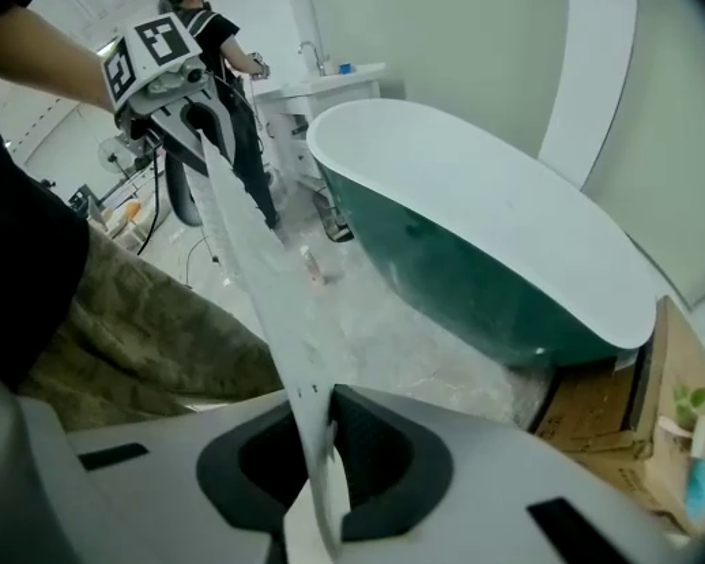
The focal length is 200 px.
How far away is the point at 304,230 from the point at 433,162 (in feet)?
2.90

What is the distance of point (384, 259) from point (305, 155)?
0.85 m

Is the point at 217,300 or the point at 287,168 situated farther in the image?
the point at 287,168

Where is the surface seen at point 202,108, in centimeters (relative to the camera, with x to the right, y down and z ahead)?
(-16.9, -20.6, 16.2)

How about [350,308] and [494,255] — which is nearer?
[494,255]

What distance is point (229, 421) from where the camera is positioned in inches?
2.27

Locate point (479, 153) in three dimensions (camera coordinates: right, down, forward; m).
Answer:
(0.572, -0.564, 0.771)

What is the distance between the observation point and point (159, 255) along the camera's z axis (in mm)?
1476

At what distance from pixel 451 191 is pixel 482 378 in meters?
0.83

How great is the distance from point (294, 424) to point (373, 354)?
86.0cm

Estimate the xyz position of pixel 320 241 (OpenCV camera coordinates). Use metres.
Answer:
(-0.200, -0.255, 1.284)

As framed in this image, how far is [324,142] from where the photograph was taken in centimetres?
67.7

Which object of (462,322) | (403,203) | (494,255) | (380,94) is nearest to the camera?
(494,255)

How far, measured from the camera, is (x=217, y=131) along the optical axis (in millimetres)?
180

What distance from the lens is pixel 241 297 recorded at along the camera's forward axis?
112.5 centimetres

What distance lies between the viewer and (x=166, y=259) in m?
1.42

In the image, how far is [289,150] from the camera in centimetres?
124.2

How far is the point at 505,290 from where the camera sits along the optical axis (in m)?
0.46

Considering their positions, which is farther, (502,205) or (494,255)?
(502,205)

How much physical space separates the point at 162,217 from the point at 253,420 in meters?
2.92

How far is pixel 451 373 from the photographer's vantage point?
80.9cm

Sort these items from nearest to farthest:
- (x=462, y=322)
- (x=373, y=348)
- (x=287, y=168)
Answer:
(x=462, y=322)
(x=373, y=348)
(x=287, y=168)

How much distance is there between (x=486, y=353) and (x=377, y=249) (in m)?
0.65
